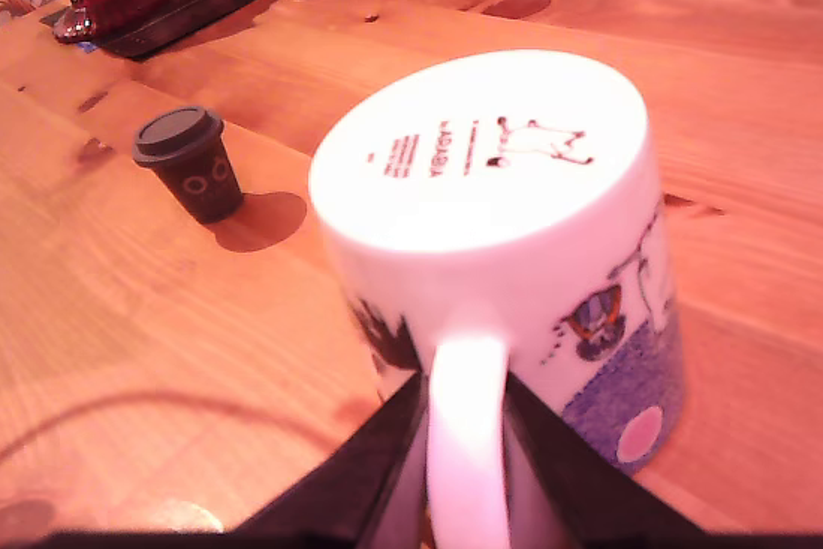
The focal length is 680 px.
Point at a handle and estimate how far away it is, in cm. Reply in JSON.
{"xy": [467, 377], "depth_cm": 11.9}
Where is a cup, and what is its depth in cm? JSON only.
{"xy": [488, 198], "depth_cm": 12.1}
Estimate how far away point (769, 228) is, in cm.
21.3
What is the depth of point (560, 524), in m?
0.083
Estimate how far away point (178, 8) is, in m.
0.516
